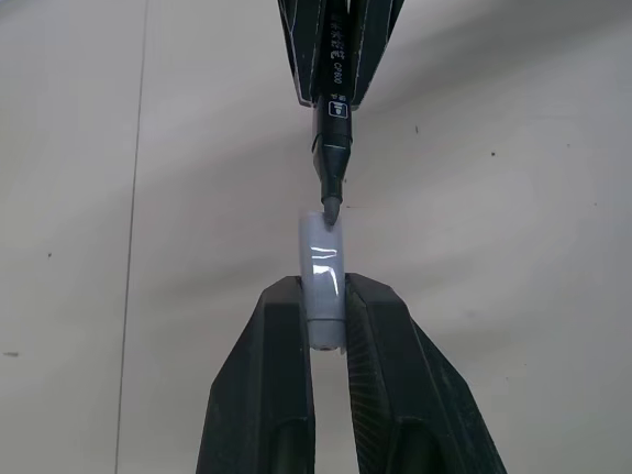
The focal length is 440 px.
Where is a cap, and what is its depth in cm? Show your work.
Location: (322, 278)
Edges: (318, 211), (327, 350)
Apparent size = sqrt((327 - 318)**2 + (350 - 211)**2) = 139 px
Real size ~ 3.1 cm
Depth = focal length * real size / apparent size = 440 * 3.1 / 139 = 9.8 cm
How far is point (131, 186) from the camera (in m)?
0.30
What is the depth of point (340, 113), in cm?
10.5
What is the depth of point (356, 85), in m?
0.11
